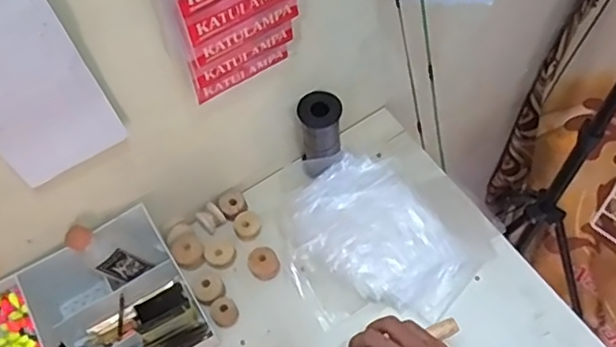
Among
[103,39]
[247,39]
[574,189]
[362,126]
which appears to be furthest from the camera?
[574,189]

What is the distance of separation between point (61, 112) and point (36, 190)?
0.101 m

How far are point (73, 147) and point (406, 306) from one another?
376 mm

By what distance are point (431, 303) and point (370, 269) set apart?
0.076 meters

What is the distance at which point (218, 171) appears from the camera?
70.7 centimetres

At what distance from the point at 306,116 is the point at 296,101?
0.074ft

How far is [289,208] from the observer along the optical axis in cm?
71.9

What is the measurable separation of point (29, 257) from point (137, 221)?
0.352 ft

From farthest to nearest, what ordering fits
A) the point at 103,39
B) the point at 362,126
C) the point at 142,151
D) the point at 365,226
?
1. the point at 362,126
2. the point at 365,226
3. the point at 142,151
4. the point at 103,39

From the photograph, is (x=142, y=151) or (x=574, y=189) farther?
(x=574, y=189)

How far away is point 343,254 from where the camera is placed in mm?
678

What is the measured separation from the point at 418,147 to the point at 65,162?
1.411ft

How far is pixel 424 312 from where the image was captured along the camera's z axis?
0.658 m

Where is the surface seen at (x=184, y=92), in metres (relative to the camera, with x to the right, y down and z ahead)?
(-0.114, -0.075, 0.560)

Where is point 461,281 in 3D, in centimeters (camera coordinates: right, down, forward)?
(17.0, 12.0, 67.4)

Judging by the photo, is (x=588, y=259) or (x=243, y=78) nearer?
(x=243, y=78)

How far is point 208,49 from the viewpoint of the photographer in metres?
0.501

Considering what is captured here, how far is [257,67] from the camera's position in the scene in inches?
22.46

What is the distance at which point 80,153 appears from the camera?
0.524 meters

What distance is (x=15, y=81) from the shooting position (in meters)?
0.428

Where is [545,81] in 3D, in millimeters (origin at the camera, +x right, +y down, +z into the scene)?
(386, -150, 984)

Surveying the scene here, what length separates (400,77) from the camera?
744mm

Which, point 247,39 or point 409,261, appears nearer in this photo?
point 247,39
